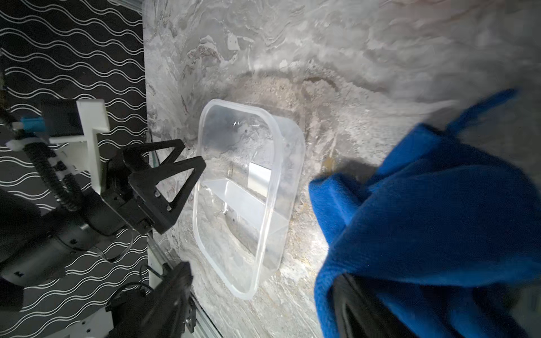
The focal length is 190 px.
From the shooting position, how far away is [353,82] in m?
0.163

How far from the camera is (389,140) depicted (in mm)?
147

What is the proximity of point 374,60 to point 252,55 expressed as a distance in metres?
0.151

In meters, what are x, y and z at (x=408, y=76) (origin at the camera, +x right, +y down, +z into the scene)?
(0.105, -0.061, 0.137)

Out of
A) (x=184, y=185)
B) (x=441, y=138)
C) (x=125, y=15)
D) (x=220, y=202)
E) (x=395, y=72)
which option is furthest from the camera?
(x=125, y=15)

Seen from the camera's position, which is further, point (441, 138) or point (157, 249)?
point (157, 249)

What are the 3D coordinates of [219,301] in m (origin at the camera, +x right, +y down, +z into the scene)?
(-0.082, 0.236, 0.354)

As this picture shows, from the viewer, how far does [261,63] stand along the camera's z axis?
0.236 m

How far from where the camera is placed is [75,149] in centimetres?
19.7

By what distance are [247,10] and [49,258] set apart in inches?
14.06

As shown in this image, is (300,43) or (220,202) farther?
(220,202)

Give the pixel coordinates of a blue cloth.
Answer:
(439, 219)

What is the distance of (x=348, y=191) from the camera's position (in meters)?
0.157

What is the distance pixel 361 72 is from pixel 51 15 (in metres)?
0.793

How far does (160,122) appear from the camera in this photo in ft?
1.644

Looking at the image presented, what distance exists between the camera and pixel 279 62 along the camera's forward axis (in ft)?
0.710

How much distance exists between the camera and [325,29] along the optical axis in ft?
0.580

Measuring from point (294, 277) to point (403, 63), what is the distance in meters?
0.219
